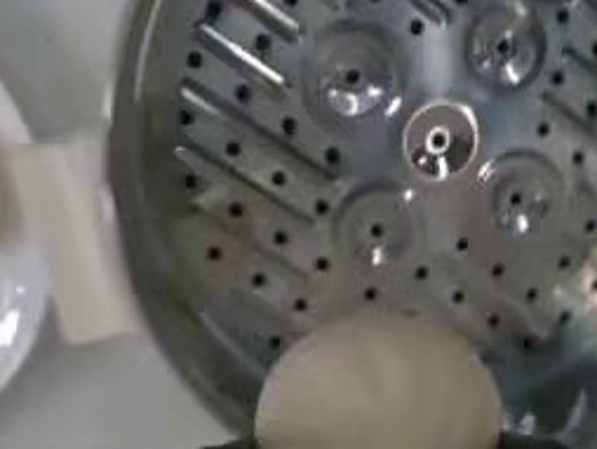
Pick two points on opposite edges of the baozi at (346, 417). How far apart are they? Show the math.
True span ≈ 7.4 cm
Endpoints: (257, 417), (504, 417)
Span in pixels = 504 − 257 = 247 px
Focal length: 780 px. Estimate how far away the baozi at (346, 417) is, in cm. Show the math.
Distance from the camera = focal length × true span ÷ span in pixels = 780 × 7.4 ÷ 247 = 23.4 cm
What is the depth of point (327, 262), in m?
0.38
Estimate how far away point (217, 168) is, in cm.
35.0
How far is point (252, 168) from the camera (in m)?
0.35
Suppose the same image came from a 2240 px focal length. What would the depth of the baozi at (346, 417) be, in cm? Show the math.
Distance from the camera = focal length × true span ÷ span in pixels = 2240 × 7.4 ÷ 247 = 67.1 cm
